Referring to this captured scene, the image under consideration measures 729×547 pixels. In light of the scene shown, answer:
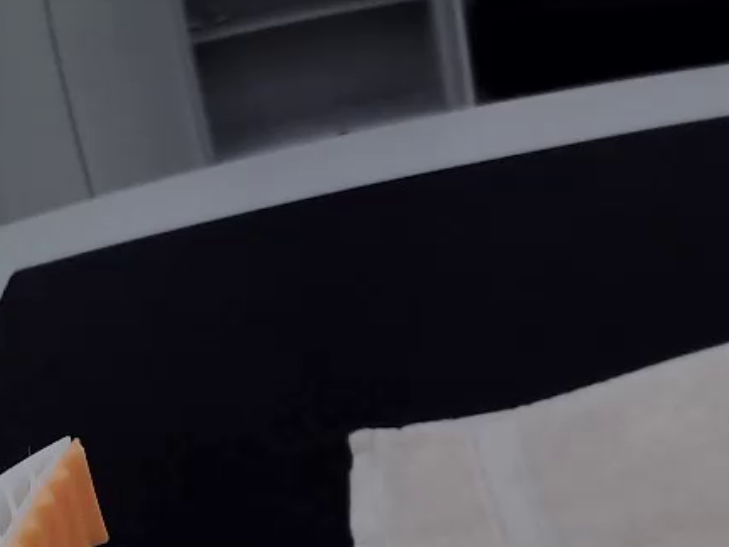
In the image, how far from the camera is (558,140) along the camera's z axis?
3.103 feet

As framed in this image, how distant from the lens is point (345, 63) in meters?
3.805

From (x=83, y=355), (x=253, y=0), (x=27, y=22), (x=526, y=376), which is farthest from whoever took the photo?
(x=253, y=0)

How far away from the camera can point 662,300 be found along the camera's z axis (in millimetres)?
572

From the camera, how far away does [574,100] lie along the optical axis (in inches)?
43.33

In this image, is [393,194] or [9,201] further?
[9,201]

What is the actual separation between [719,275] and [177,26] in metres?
2.995

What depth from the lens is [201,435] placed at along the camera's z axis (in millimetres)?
526

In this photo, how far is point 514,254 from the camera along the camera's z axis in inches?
26.56

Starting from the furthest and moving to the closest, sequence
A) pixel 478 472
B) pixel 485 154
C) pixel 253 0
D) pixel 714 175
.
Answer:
pixel 253 0, pixel 485 154, pixel 714 175, pixel 478 472

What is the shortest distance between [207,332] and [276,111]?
3311 mm

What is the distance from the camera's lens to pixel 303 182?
0.958 metres

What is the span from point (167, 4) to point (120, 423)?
2.970 m

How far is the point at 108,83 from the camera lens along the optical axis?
10.988 feet

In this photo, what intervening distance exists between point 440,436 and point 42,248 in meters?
0.615

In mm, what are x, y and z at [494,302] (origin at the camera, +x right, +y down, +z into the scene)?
(86, 19, 612)

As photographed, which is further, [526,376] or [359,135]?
[359,135]

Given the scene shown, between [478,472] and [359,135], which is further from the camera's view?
[359,135]

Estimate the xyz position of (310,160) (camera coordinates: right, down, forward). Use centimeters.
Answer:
(-6.1, -12.6, 103.4)

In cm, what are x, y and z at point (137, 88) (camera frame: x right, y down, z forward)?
(-88.0, -70.9, 336.8)

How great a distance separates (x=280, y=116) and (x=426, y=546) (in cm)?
358.7

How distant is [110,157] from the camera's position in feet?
11.356

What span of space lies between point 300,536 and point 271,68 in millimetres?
3521
